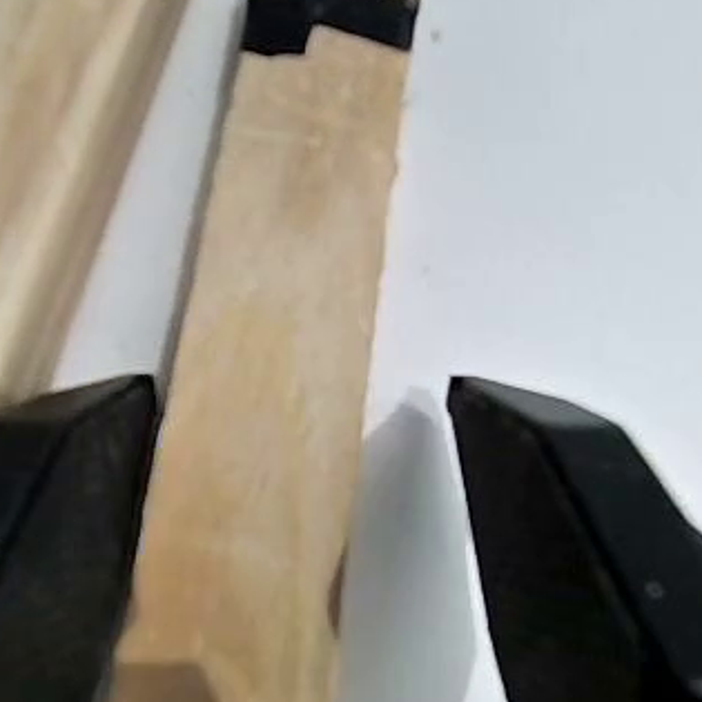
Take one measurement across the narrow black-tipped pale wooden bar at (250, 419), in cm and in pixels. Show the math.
Real size ≈ 2.6 cm
Edge pixels: (167, 409), (360, 432)
Size in the image = √((360 - 167)² + (432 - 409)²) = 194 px
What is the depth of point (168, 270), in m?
0.117
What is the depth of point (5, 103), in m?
0.105
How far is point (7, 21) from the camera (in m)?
0.110
